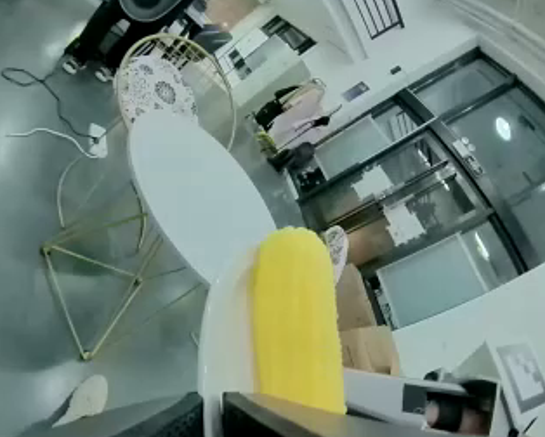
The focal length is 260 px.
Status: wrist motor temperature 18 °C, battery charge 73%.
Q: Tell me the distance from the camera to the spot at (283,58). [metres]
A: 5.17
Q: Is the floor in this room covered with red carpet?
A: No, the floor is a smooth grey-green surface.
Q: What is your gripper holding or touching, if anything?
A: It seems to be holding or touching a yellow object that looks like an ear of corn.
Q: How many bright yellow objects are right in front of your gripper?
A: There is one bright yellow object in front of the gripper.
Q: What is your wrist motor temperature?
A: 18 °C
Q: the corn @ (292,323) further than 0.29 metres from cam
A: no
